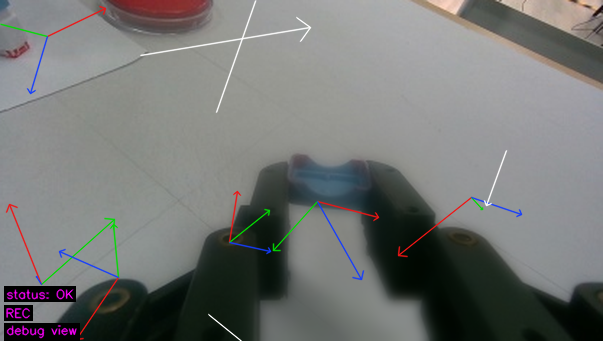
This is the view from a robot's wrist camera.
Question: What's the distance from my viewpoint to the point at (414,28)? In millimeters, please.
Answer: 343 mm

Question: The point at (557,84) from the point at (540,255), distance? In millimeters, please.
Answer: 261 mm

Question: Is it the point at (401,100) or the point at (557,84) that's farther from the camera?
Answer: the point at (557,84)

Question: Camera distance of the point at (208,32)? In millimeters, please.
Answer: 240 mm

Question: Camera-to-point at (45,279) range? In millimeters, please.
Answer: 112 mm

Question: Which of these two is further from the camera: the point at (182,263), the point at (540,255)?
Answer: the point at (540,255)

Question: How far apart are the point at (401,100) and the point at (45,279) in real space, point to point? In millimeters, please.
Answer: 235 mm

